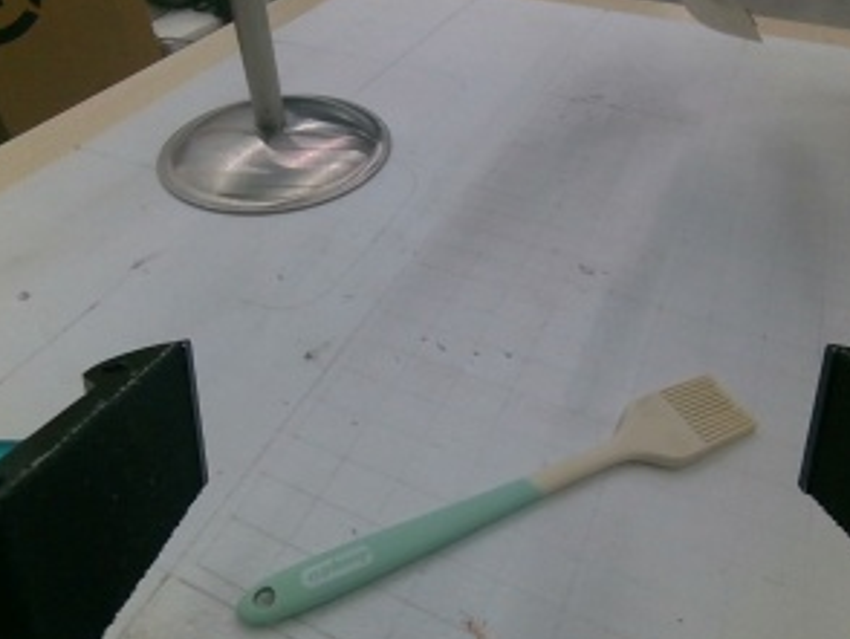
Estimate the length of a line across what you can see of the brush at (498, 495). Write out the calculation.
Physical size ≈ 20.1 cm
Edges: (247, 593), (738, 402)
Apparent size = √((738 − 247)² + (593 − 402)²) = 527 px
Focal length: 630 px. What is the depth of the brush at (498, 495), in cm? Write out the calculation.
Depth = focal length × physical size / apparent size = 630 × 20.1 / 527 = 24.0 cm
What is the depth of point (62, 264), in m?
0.327
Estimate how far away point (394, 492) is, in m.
0.234
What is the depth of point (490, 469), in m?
0.241
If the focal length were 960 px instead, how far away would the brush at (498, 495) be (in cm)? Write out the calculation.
Depth = focal length × physical size / apparent size = 960 × 20.1 / 527 = 36.6 cm
